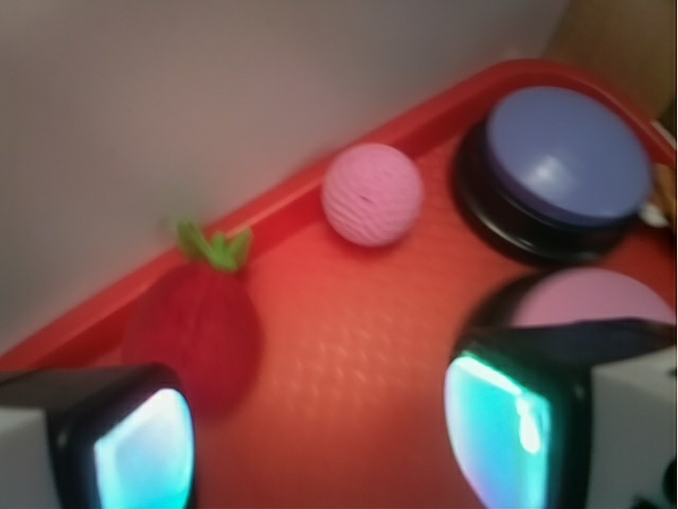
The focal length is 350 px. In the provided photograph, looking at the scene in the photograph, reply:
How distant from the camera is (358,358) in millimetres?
139

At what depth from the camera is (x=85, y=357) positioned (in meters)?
0.144

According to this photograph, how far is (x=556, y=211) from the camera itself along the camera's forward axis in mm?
125

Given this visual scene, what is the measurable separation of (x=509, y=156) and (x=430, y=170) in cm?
4.2

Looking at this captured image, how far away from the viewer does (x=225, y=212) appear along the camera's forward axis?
15.0 cm

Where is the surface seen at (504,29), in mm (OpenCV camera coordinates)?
(89, -113, 160)

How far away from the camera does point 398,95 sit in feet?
0.513

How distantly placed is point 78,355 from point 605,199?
22.0 cm

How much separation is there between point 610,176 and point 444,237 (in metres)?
0.068

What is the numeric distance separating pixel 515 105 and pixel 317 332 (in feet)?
0.410

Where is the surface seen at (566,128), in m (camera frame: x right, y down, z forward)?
(0.099, -0.053, 0.134)

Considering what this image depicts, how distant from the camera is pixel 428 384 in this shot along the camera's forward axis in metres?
0.135

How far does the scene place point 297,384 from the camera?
0.136 m

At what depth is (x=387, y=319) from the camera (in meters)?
0.144

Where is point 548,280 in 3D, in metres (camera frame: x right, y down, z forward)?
(0.080, 0.007, 0.120)

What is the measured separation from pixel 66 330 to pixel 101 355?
1.9cm

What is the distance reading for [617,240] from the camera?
133 millimetres

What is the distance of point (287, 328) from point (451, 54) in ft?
0.470
